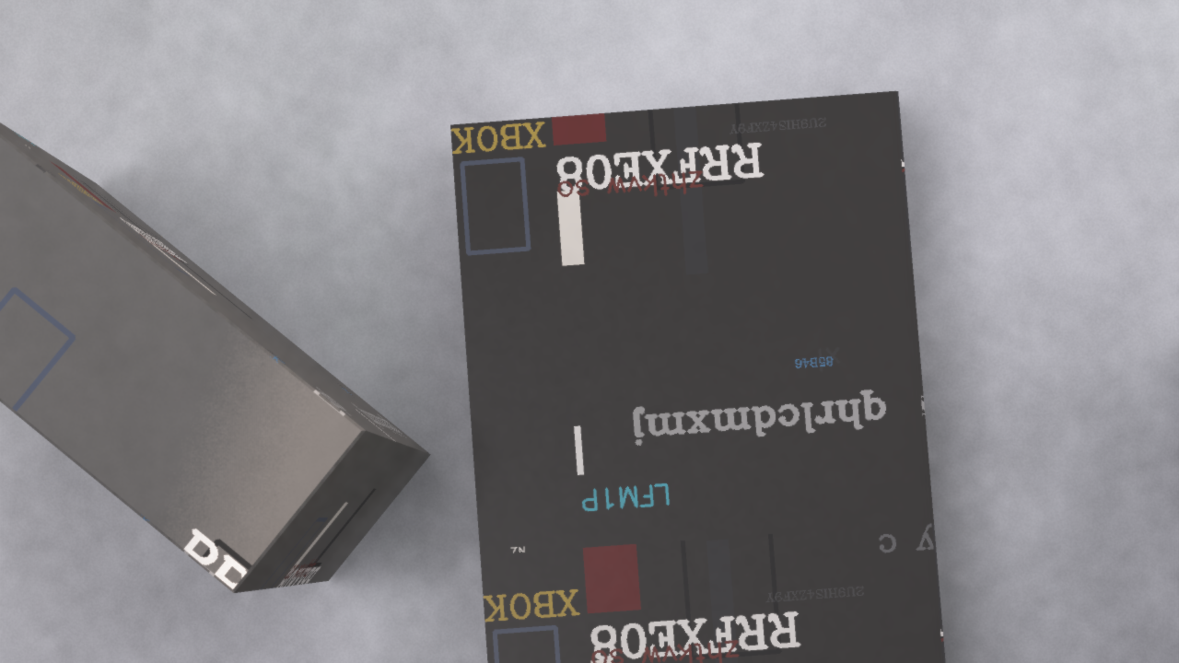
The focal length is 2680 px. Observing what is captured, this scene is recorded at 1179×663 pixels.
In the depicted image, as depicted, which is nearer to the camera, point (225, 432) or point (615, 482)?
point (225, 432)

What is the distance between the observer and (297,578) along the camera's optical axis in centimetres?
86.2

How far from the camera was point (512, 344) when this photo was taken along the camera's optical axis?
929 mm

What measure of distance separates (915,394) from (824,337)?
0.121 ft

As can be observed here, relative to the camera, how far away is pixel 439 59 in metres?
0.971

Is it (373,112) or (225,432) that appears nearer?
(225,432)

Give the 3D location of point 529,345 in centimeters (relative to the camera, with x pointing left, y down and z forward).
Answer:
(2.1, 0.5, 92.9)

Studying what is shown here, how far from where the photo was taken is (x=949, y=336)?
0.958 meters

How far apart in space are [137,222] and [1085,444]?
0.342 meters

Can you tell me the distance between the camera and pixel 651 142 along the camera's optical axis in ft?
3.061

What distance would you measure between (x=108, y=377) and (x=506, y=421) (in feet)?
0.685

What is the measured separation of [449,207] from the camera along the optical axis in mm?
967

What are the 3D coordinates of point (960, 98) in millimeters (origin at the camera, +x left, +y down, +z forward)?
(-134, -84, 965)

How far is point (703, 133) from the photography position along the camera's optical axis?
93.3 centimetres

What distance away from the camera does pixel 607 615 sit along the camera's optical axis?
36.25 inches

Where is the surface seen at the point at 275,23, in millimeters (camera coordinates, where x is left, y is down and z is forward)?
(114, -112, 973)

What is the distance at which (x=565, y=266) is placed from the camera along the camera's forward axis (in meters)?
0.930

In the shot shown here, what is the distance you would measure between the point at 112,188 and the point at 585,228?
0.579 feet

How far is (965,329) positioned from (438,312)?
18.9 cm

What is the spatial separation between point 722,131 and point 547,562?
0.530 ft
